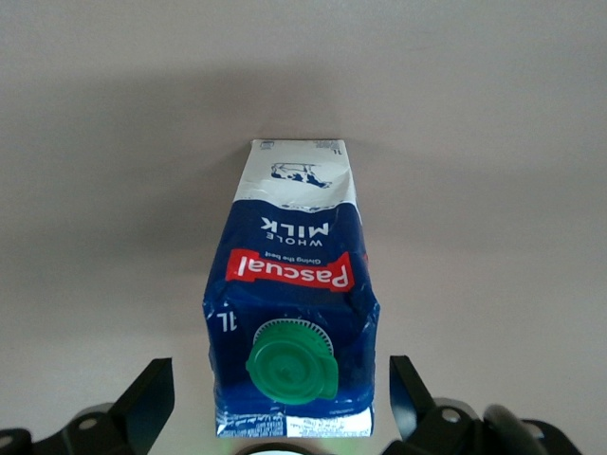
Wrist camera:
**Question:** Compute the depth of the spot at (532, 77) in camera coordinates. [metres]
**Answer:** Approximately 0.284m

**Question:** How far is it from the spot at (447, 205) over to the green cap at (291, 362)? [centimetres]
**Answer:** Approximately 25.3cm

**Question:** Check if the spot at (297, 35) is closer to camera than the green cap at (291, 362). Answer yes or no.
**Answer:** No

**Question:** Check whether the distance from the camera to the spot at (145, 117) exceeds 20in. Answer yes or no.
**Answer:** No

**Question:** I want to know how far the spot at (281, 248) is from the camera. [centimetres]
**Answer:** Approximately 17.0cm

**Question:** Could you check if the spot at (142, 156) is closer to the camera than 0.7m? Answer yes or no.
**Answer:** Yes

